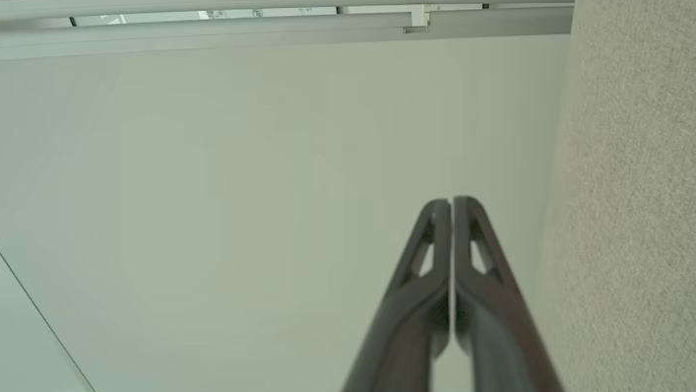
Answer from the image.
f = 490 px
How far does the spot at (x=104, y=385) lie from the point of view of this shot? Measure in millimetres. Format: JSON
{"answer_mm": 1171}
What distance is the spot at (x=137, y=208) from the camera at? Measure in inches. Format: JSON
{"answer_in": 35.0}
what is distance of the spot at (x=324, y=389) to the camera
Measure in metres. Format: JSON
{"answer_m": 1.154}
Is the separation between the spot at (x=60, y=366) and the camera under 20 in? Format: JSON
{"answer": false}
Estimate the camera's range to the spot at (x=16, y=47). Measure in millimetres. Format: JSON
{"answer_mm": 738}
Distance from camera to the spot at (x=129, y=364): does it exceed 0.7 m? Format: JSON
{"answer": true}
